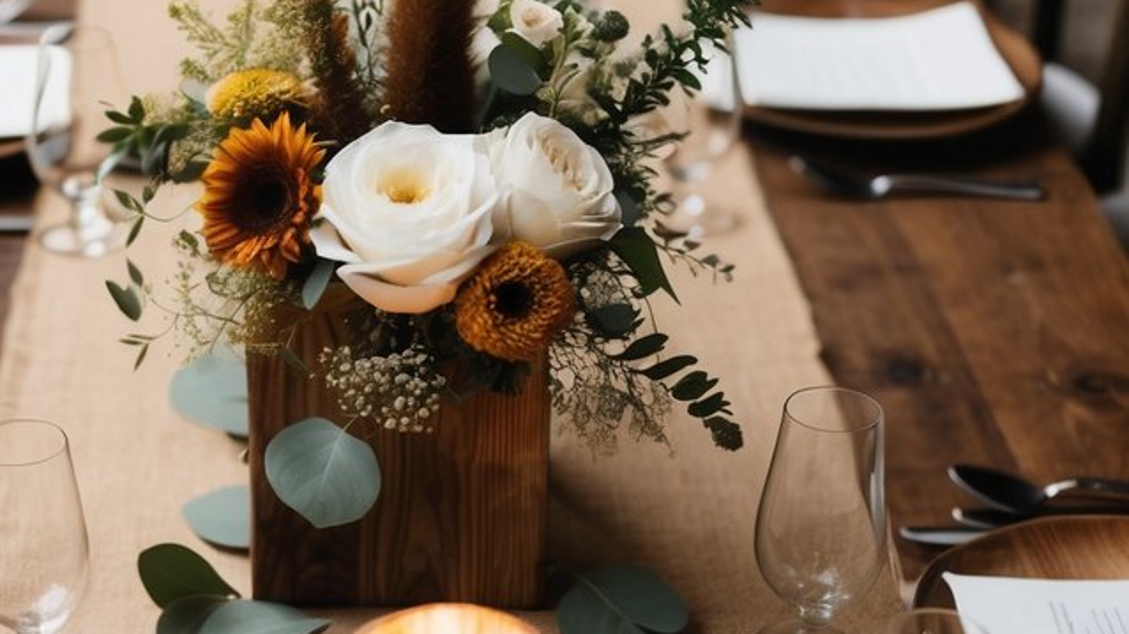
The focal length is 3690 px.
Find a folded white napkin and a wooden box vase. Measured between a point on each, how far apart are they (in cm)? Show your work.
Folded white napkin: at (873, 62), depth ≈ 230.2 cm
Wooden box vase: at (421, 498), depth ≈ 174.3 cm
Offset across the image ≈ 35.9 cm
Depth offset = 230.2 − 174.3 = 55.9 cm
Total distance = √(offset across the image² + depth offset²) = √(35.9² + 55.9²) = 66.4 cm
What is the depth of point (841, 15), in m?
2.391
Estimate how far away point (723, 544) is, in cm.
183.1
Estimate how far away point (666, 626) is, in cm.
175.0
